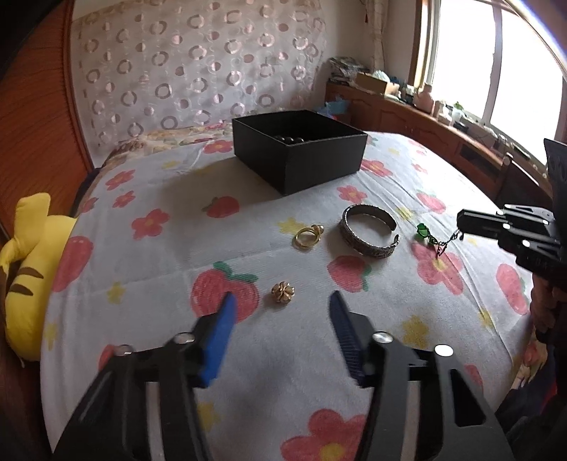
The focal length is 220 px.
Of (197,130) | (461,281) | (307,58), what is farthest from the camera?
(307,58)

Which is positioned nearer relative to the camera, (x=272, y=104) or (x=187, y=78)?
(x=187, y=78)

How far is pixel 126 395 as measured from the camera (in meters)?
0.04

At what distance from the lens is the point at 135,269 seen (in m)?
0.15

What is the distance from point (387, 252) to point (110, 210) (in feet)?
1.01

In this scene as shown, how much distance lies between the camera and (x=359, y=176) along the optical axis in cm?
26.8

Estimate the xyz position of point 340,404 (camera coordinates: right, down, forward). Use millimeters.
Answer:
(33, 94, 97)

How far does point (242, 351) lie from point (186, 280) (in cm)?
6.9

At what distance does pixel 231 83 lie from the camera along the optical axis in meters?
1.54

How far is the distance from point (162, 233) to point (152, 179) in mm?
121

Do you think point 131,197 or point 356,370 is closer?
point 356,370

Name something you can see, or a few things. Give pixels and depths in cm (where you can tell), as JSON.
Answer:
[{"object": "green pendant", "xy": [422, 231], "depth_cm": 19.4}, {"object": "silver bangle", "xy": [369, 234]}, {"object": "yellow plush toy", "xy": [25, 262]}, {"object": "cluttered wooden sideboard", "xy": [443, 128], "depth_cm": 95.5}, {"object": "black open box", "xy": [299, 149], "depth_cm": 19.2}, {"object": "gold ring", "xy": [307, 236]}]

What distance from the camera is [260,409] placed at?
0.10m

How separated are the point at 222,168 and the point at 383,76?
184.7cm

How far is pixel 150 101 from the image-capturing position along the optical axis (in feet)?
4.42

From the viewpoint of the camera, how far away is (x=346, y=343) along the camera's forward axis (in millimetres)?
82

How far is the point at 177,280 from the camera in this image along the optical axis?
0.15 meters

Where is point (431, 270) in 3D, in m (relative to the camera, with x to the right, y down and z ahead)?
(0.137, 0.027, 0.165)
